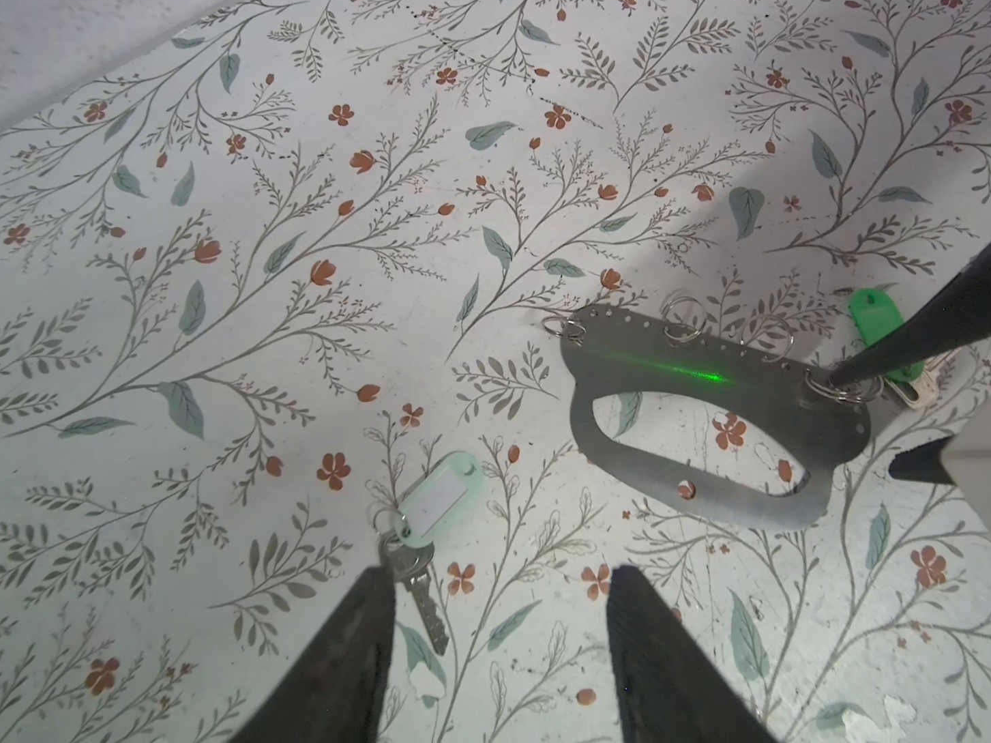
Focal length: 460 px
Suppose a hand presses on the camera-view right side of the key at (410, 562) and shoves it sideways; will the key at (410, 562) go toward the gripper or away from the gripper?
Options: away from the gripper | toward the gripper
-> away from the gripper
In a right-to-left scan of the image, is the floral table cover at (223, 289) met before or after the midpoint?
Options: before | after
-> after
